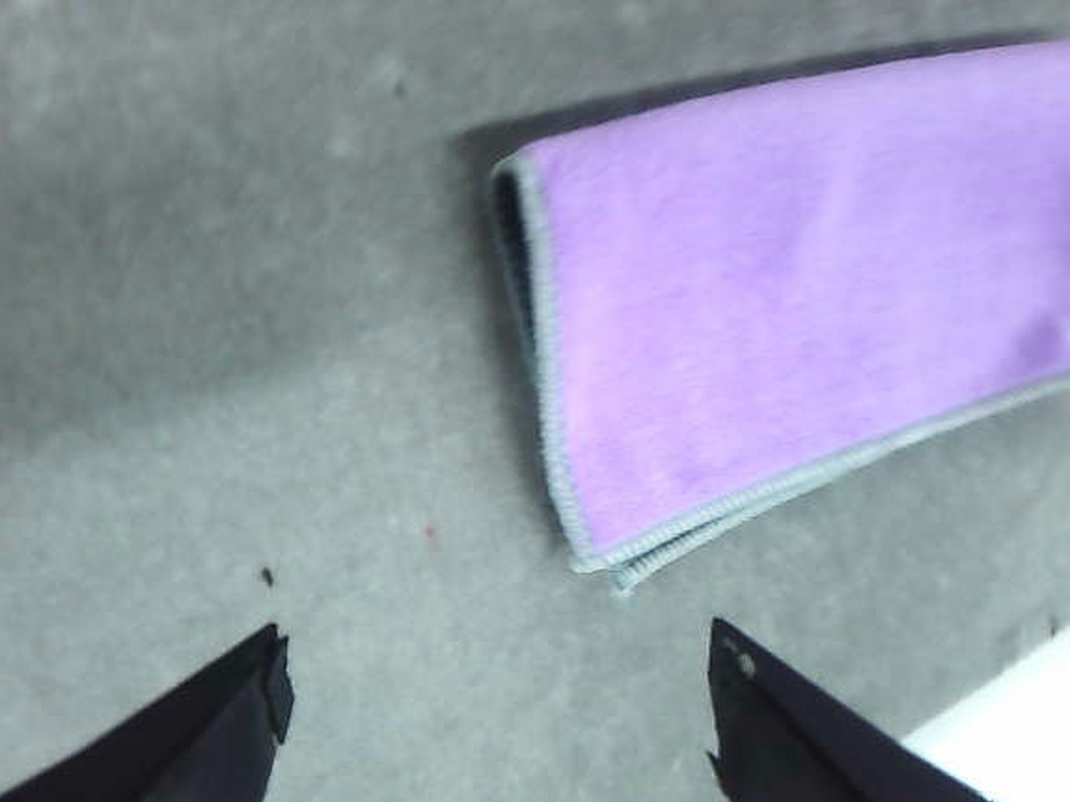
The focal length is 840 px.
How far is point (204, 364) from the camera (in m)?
0.200
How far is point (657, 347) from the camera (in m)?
0.239
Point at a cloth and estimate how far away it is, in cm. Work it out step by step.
Pixel: (793, 301)
Endpoints: (772, 83), (850, 471)
Size in the image = √((850 - 772)² + (471 - 83)²) = 396 px
Physical size ≈ 12.3 cm
Distance from the camera = focal length · physical size / size in the image = 840 · 12.3 / 396 = 26.1 cm
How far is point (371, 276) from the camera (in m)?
0.214
